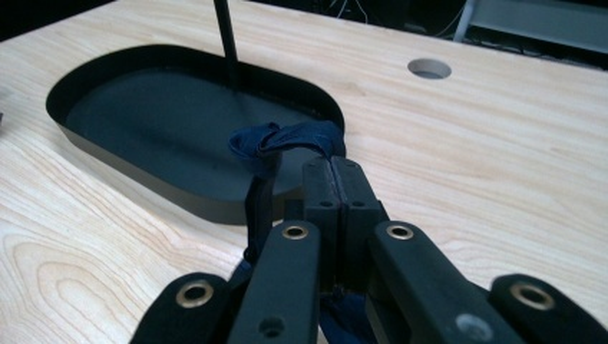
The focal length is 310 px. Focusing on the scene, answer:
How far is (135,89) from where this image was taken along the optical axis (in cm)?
34.2

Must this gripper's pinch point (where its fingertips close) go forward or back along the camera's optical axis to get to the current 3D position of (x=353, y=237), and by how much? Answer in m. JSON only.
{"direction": "back", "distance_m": 0.032}

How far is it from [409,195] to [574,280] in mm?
108

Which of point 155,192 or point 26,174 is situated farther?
point 26,174

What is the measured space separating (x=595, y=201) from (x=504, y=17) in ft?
4.693

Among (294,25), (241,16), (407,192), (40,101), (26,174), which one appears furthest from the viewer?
(241,16)

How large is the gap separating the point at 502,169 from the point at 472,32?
187.3cm

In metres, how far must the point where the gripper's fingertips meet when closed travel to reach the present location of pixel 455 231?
0.142

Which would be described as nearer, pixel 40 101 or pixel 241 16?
pixel 40 101

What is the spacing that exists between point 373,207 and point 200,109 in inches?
10.78

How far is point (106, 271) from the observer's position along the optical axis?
0.198 m

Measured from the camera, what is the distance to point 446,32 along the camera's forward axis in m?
1.717

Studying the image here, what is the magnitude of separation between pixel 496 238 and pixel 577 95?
8.98 inches

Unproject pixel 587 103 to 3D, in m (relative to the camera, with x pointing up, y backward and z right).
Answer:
(0.068, -0.311, 0.285)

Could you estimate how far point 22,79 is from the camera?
37.1 cm

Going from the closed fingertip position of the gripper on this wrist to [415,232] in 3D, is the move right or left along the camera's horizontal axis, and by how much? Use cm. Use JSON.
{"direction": "right", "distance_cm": 1.7}

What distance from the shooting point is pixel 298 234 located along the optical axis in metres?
0.074

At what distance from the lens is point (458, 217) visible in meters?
0.221

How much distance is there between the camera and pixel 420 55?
387 mm

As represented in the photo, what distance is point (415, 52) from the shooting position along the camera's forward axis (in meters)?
0.394

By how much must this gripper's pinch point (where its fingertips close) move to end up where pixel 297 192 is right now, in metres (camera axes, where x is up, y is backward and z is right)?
(-0.007, -0.094, -0.013)

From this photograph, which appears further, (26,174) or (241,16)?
(241,16)

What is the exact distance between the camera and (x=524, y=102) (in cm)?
31.5

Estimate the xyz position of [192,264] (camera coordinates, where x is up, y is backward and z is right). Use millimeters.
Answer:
(-60, -200, -71)

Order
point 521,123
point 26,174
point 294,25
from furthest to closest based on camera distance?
point 294,25, point 521,123, point 26,174

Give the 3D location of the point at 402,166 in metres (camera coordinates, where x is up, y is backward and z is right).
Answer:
(0.004, -0.255, 0.081)

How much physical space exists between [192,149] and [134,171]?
5.5 cm
